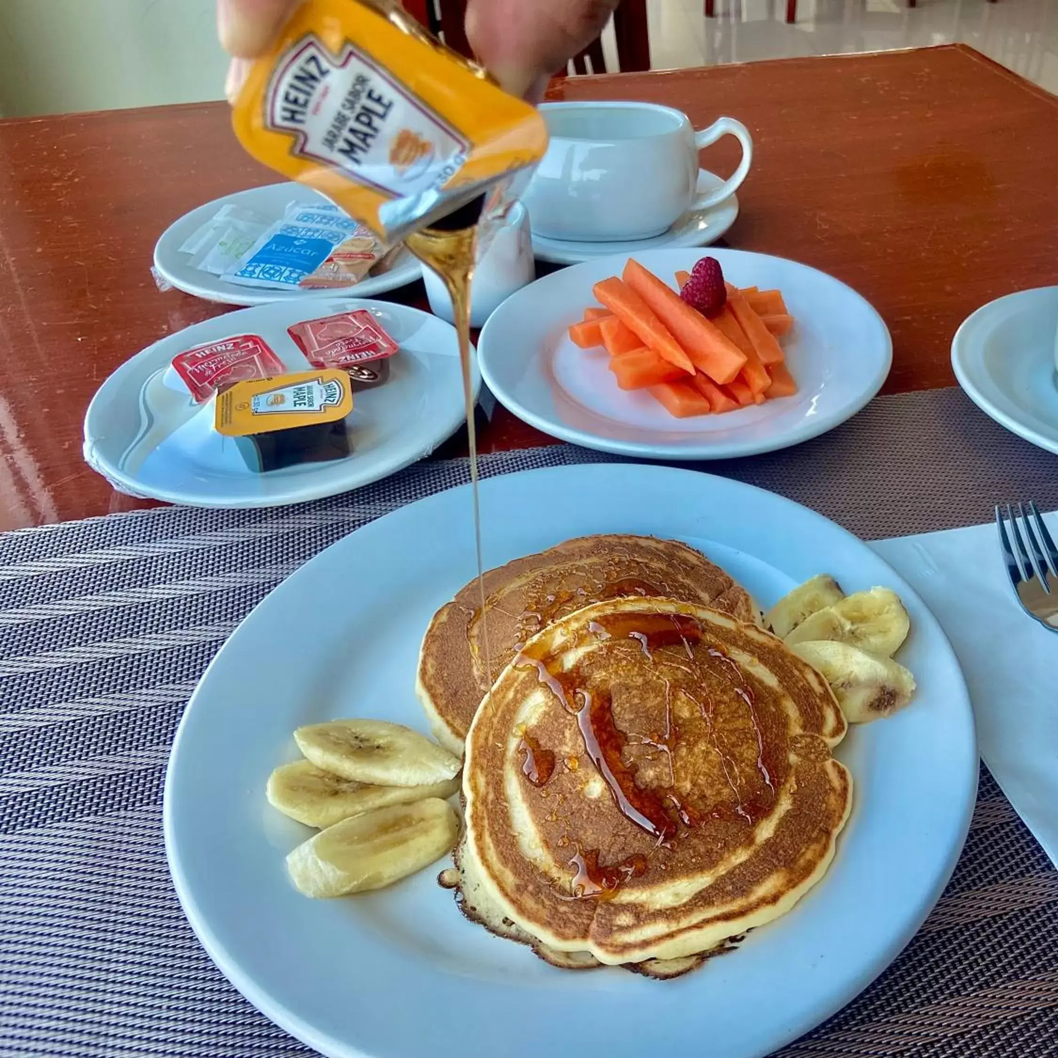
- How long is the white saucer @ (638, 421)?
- The span of the white saucer @ (638, 421) along its longest direction is 17.4 cm.
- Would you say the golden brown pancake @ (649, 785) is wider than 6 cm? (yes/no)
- yes
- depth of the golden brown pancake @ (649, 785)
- The depth of the golden brown pancake @ (649, 785) is 36.4 cm.
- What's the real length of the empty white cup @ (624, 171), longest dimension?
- From one end to the other, the empty white cup @ (624, 171) is roughly 11.5 cm.
